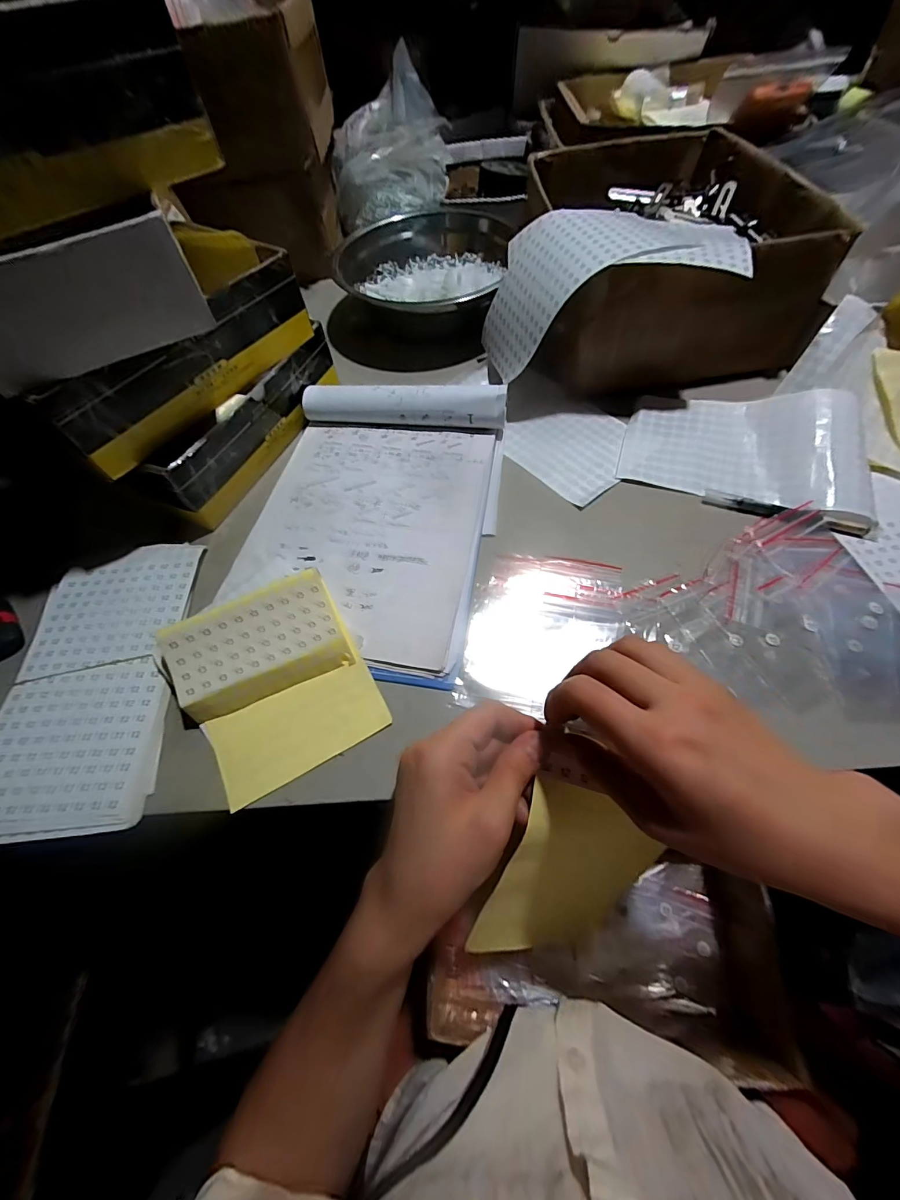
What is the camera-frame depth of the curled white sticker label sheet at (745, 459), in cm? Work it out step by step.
Edge pixels: (624, 431), (871, 478)
True size across the view ~ 24.5 cm
Apparent size = sqrt((871 - 624)**2 + (478 - 431)**2) = 251 px
Focal length ~ 420 px
Distance = focal length * true size / apparent size = 420 * 24.5 / 251 = 41.0 cm
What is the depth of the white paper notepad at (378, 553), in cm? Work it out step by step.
Edge pixels: (420, 386), (370, 668)
True size across the view ~ 26.8 cm
Apparent size = sqrt((420 - 370)**2 + (668 - 386)**2) = 286 px
Distance = focal length * true size / apparent size = 420 * 26.8 / 286 = 39.4 cm
